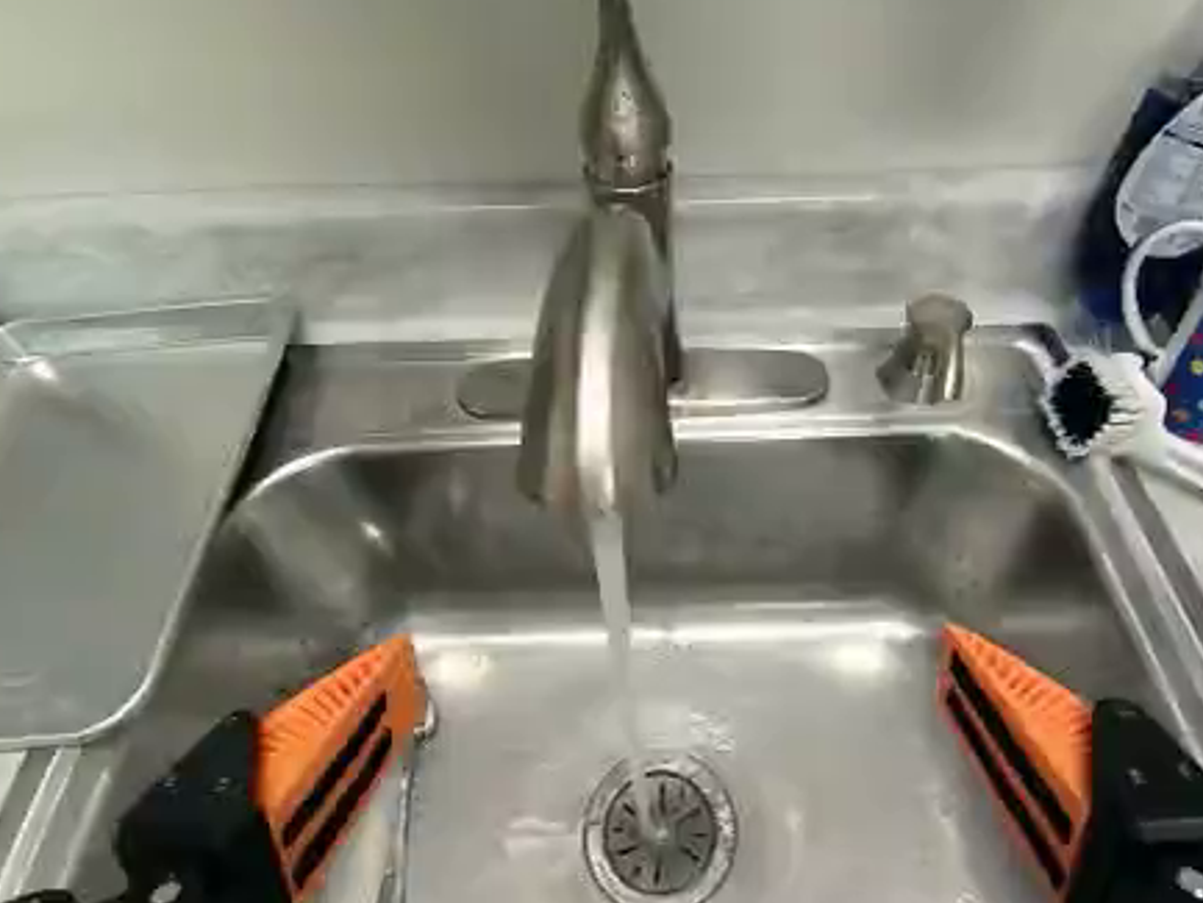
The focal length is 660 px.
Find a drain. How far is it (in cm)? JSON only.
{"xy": [657, 876], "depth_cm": 48.7}
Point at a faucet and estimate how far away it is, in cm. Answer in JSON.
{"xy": [607, 362], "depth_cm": 20.5}
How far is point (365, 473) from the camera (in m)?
0.454
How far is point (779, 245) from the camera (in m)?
0.477
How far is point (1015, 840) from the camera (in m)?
0.465
